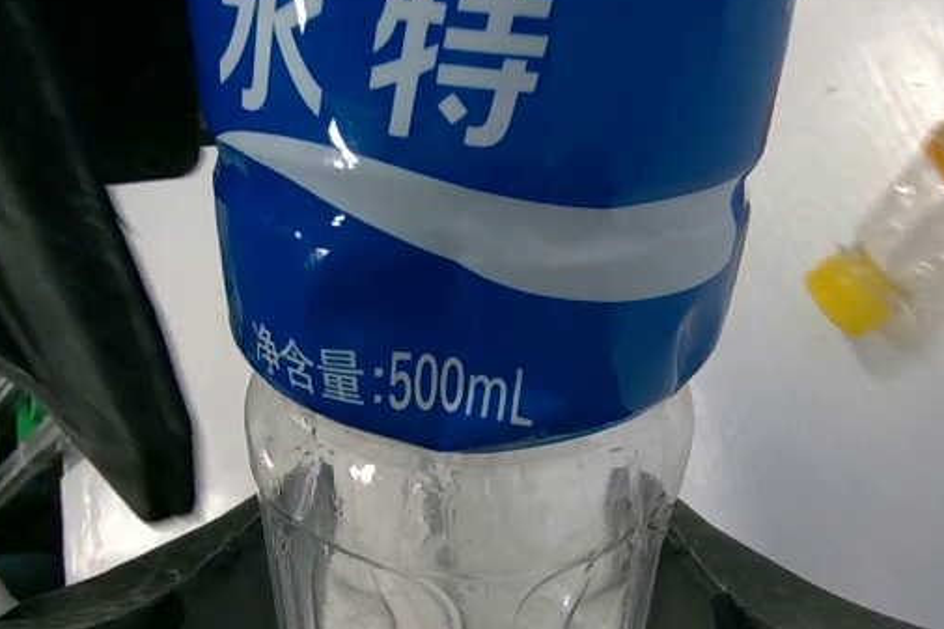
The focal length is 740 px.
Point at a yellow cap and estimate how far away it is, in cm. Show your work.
Pixel: (849, 286)
Endpoints: (825, 260), (881, 323)
Size in pixels = sqrt((881 - 825)^2 + (323 - 260)^2) = 84 px
Actual size ≈ 3.1 cm
Depth = focal length * actual size / size in pixels = 740 * 3.1 / 84 = 27.3 cm
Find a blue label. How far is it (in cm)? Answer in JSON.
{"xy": [489, 148], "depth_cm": 7.0}
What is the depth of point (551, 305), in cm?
7.9
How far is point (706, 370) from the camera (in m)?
0.341
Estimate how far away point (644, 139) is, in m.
0.073
